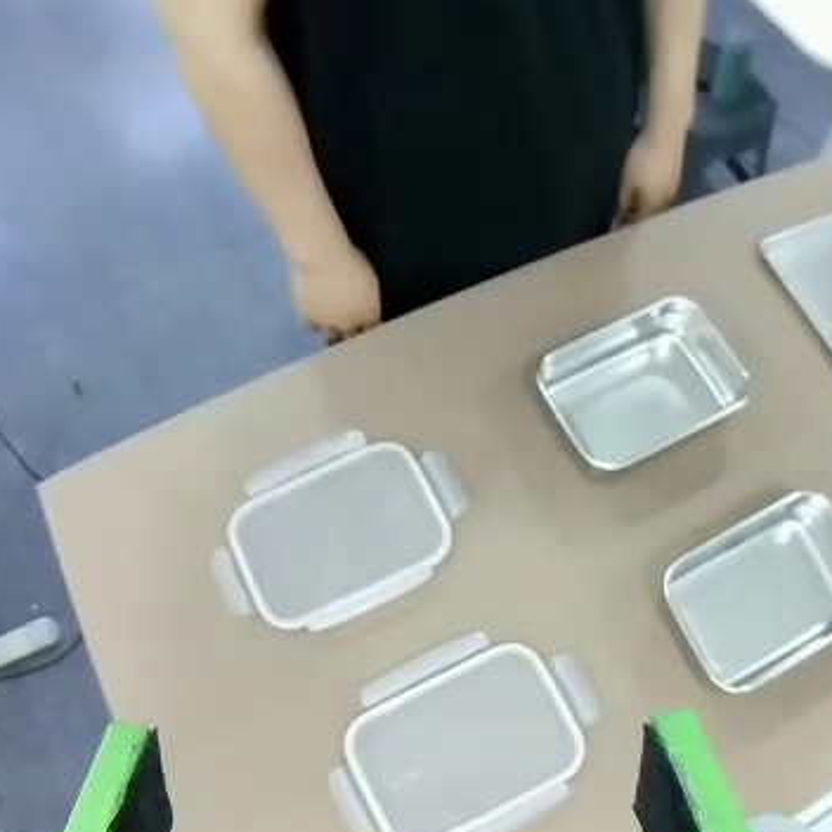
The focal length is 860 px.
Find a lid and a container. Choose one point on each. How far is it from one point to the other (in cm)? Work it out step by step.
Lid: at (443, 759), depth ≈ 71.2 cm
Container: at (637, 384), depth ≈ 82.1 cm
Gap across the image ≈ 39.0 cm
Depth gap = 82.1 - 71.2 = 10.9 cm
Straight-line distance = √(gap across the image² + depth gap²) = √(39.0² + 10.9²) = 40.5 cm
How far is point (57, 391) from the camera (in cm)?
185.5
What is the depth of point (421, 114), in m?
0.683
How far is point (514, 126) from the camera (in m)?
0.717
